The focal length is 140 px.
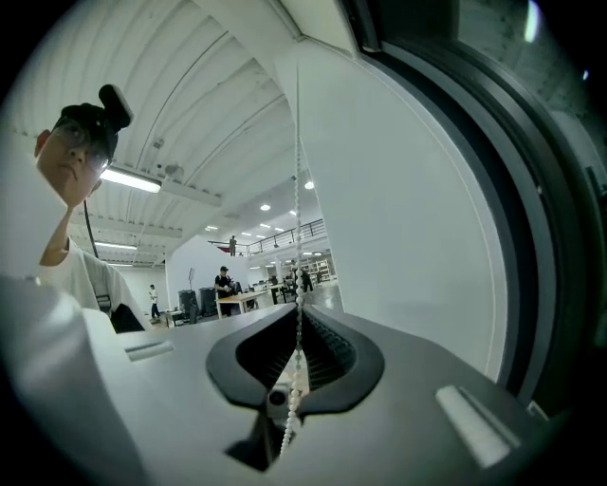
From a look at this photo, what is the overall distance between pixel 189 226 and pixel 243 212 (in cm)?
163.7

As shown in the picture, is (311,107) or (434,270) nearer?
(434,270)

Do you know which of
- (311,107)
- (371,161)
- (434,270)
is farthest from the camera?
(311,107)

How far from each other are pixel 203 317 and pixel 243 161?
4445 millimetres

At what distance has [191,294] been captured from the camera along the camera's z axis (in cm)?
320.9

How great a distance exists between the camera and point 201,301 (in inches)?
142.27

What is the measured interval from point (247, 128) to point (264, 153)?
1.258 feet

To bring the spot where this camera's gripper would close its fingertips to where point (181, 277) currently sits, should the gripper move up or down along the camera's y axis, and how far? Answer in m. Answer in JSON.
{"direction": "down", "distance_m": 1.140}

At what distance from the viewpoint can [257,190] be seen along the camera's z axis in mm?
1795

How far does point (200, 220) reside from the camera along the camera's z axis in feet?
7.690

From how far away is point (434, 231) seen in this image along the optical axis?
14.3 cm

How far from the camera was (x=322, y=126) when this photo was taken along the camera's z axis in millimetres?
231

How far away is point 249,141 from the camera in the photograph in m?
1.299

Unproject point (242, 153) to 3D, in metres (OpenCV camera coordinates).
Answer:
(-0.691, -0.958, 1.419)

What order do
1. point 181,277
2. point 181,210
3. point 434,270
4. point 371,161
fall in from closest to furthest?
point 434,270, point 371,161, point 181,210, point 181,277

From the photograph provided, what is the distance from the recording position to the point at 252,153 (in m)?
1.457

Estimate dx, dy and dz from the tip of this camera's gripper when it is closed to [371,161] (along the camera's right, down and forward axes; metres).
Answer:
(0.108, -0.165, 0.080)

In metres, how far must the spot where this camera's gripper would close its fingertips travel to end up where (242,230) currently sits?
4.564

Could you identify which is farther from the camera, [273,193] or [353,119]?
[273,193]

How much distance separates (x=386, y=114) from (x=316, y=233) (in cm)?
423.8

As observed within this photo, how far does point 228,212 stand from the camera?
2154mm

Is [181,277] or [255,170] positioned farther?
[181,277]

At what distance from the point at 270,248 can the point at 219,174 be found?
3237 mm

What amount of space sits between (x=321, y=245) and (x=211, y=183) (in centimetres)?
341.3

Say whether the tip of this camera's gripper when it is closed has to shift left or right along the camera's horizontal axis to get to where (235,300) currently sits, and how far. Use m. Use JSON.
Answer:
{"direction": "left", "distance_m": 1.311}

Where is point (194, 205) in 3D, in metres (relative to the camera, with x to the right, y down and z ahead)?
(-1.859, -0.549, 2.086)

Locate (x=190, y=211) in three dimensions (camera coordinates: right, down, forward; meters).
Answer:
(-2.064, -0.480, 2.195)
